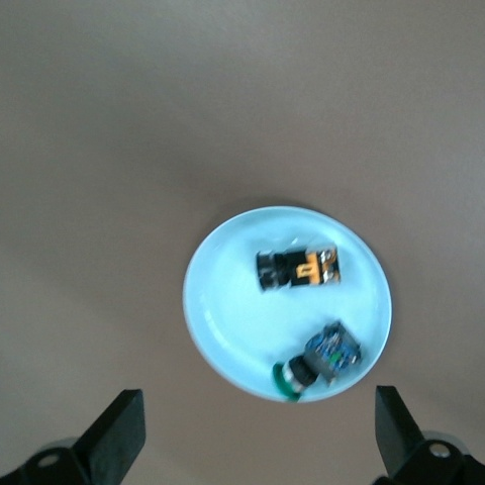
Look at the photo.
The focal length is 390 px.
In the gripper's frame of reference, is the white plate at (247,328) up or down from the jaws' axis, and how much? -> Down by 3.4 centimetres.
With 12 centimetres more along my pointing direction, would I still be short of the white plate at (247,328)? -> Yep.
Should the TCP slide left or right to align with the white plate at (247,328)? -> Left.
